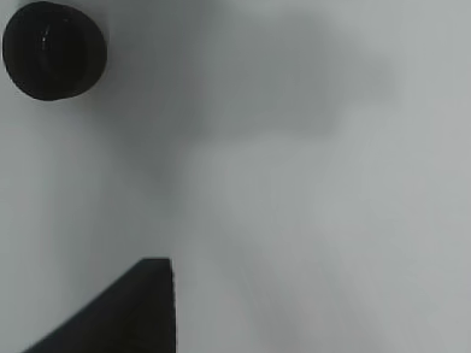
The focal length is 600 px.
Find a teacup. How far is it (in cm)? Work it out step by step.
Position in the image: (54, 49)
Edge pixels: (54, 3), (54, 100)
Size in pixels = 100 − 3 = 97 px
Physical size ≈ 5.0 cm
Depth = focal length × physical size ÷ size in pixels = 600 × 5.0 ÷ 97 = 30.9 cm
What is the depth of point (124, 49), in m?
0.33
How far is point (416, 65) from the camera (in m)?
0.31
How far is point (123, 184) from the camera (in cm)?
34.4
